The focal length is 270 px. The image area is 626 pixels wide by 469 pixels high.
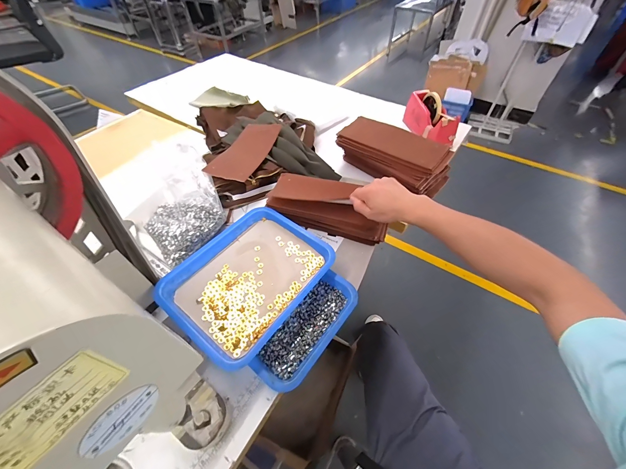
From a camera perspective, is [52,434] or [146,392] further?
[146,392]

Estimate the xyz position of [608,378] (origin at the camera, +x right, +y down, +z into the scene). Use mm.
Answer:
(276, 135, 249)

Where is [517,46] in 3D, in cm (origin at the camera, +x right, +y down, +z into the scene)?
(122.3, -112.1, 159.2)

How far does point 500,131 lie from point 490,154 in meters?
0.187

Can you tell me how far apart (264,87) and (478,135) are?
5.411ft

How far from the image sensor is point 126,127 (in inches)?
34.42

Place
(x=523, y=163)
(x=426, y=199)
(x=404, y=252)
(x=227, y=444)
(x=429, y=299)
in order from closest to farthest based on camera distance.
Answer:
(x=227, y=444), (x=426, y=199), (x=429, y=299), (x=404, y=252), (x=523, y=163)

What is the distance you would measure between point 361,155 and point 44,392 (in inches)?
25.63

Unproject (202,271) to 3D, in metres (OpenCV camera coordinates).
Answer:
(-0.214, 0.072, 0.517)

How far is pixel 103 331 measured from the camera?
14.6cm

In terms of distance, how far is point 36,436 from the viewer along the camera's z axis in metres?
0.141

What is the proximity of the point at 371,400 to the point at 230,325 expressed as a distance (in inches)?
16.31

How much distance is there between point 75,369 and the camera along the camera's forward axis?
0.470ft

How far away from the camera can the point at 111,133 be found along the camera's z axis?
0.857 meters

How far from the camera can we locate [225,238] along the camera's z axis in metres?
0.545

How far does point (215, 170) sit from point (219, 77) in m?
0.643

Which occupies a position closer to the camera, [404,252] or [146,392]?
[146,392]

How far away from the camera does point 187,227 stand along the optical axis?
1.823 ft

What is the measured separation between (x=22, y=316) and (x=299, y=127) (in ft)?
2.445

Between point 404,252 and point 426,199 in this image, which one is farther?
point 404,252

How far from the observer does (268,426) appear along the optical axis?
2.455 feet

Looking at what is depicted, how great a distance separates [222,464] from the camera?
372mm

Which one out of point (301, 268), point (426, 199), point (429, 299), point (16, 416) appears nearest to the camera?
point (16, 416)
